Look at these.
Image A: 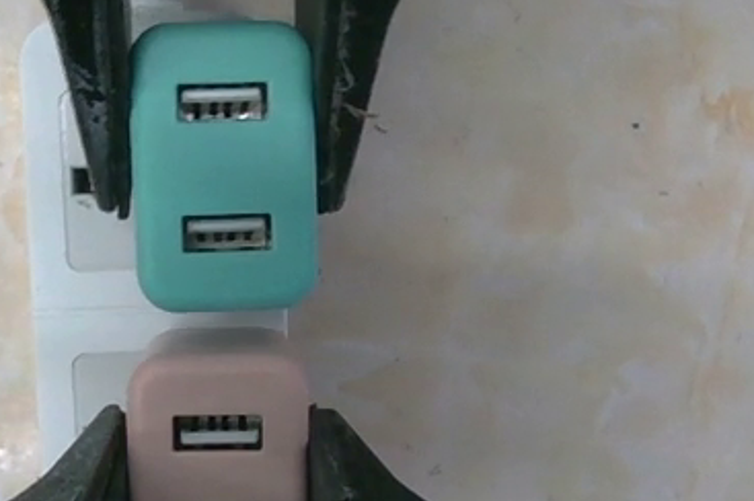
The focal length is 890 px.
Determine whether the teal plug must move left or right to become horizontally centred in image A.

Right.

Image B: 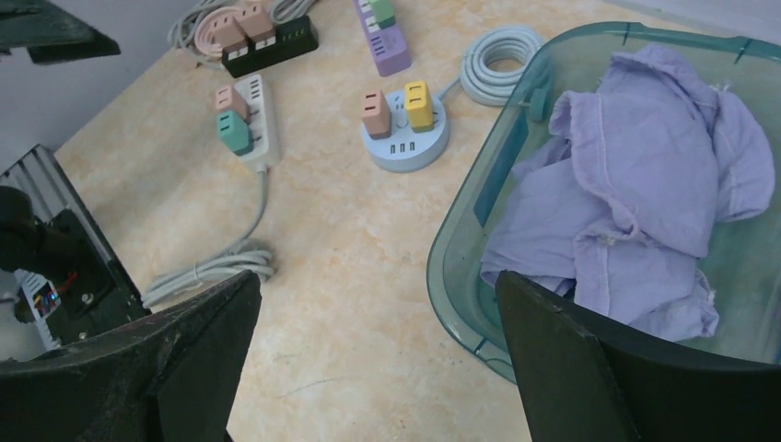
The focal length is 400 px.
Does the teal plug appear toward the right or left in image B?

Left.

